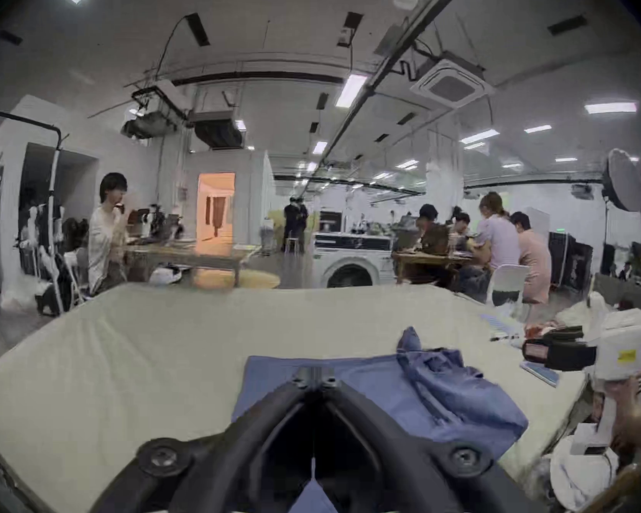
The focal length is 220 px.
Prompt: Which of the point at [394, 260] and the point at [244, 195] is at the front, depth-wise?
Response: Going with the point at [394, 260].

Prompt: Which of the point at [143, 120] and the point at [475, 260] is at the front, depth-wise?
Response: Going with the point at [475, 260].

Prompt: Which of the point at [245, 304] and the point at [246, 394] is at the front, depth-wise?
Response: Going with the point at [246, 394].

